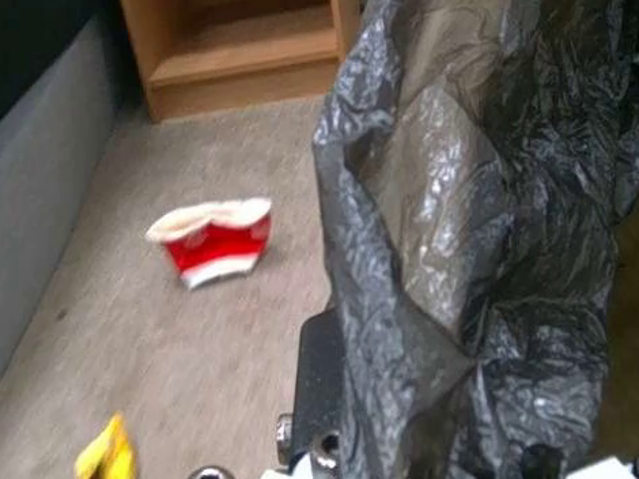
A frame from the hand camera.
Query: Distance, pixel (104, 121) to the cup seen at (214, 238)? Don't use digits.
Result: thirty-three centimetres
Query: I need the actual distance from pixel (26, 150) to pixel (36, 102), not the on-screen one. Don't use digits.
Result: six centimetres
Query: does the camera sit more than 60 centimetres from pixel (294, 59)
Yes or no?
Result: yes
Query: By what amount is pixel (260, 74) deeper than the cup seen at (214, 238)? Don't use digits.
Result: thirty-one centimetres
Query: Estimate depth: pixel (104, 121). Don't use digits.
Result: one hundred ten centimetres
